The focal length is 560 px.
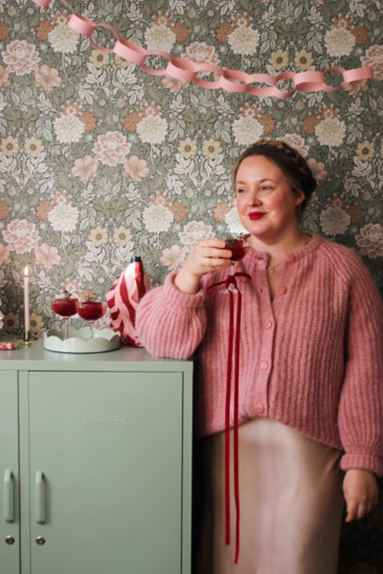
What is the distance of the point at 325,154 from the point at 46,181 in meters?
1.04

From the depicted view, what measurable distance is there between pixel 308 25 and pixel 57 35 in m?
0.92

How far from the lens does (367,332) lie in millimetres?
1669

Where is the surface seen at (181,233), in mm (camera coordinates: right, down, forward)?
(-36, -198, 2072)

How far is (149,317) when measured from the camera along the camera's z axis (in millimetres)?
1686

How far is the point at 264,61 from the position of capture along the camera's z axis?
2044 millimetres

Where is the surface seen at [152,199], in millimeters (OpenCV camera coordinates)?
(-144, -325, 2067)

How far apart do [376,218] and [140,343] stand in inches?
38.8

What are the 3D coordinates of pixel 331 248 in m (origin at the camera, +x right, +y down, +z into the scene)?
(0.43, -0.12, 1.72)

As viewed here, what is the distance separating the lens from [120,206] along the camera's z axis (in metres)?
2.07

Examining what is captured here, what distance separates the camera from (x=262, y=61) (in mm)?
2046

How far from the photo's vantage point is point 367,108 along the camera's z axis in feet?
6.72

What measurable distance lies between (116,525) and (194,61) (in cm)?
161

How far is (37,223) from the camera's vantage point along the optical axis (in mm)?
2092

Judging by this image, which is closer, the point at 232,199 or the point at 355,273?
the point at 355,273

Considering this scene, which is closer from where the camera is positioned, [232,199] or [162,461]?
[162,461]

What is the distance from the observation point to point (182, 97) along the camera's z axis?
205cm

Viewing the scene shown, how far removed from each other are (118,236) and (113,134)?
38 cm

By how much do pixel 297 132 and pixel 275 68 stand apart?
9.7 inches

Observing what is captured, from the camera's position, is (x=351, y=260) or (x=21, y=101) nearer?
(x=351, y=260)

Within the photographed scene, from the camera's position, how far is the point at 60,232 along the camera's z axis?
2088 millimetres
